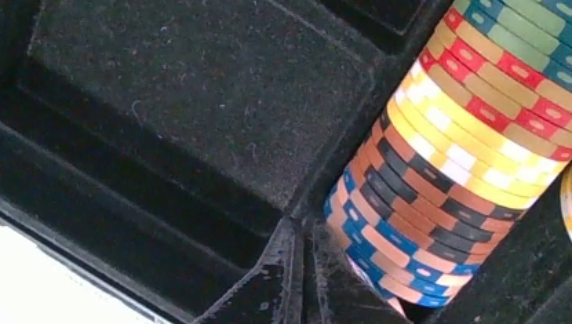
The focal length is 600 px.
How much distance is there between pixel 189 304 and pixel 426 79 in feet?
0.283

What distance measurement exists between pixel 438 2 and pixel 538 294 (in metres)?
0.091

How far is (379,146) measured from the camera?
0.131 metres

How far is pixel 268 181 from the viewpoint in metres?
0.176

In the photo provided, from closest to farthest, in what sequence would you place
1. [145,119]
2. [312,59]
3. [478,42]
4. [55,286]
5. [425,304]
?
[478,42] < [425,304] < [312,59] < [145,119] < [55,286]

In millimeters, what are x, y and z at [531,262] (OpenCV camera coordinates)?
(69, 28, 163)

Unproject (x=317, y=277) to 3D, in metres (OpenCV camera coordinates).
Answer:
(0.005, 0.020, 0.101)

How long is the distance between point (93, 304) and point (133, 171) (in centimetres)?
7.2

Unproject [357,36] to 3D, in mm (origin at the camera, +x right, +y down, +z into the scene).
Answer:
(17, -29, 138)

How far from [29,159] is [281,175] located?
0.072 metres

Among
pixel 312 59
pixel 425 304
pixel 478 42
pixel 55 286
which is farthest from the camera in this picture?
pixel 55 286

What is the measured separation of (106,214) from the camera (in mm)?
168

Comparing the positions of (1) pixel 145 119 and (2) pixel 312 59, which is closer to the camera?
(2) pixel 312 59

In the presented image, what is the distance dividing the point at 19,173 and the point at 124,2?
0.055m

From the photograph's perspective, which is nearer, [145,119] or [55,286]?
[145,119]

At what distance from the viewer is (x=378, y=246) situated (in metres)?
0.131

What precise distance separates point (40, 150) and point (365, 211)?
9.6cm

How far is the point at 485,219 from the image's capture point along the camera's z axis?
0.123 meters

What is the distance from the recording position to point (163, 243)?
0.553 ft

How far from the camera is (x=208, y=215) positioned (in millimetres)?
178

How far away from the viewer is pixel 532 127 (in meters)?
0.111

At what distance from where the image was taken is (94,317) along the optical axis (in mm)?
226

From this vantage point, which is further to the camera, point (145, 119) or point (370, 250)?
point (145, 119)
